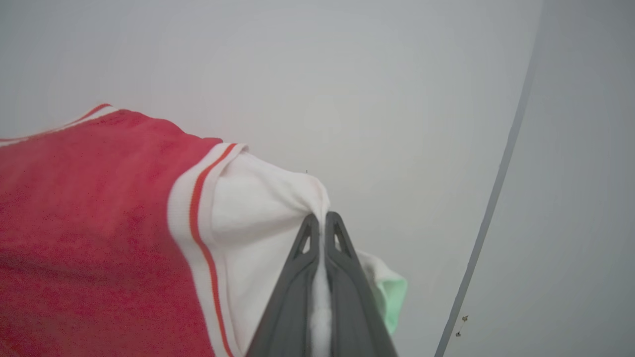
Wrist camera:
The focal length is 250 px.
- What's the distance from my viewpoint to the surface at x=336, y=67 (centimetres)? Tell me briefly.
- The scene depth at the surface at x=336, y=67 is 23.1 centimetres.
- Please report the distance between the lens and the surface at x=200, y=103. (in centimetres) Answer in a sentence.
- In camera coordinates, the surface at x=200, y=103 has a depth of 21.3 centimetres.
- If I'm looking through this camera, how far away is the surface at x=311, y=130 (centimetres)? Answer in a sentence.
- In this image, the depth of the surface at x=311, y=130 is roughly 23.5 centimetres.
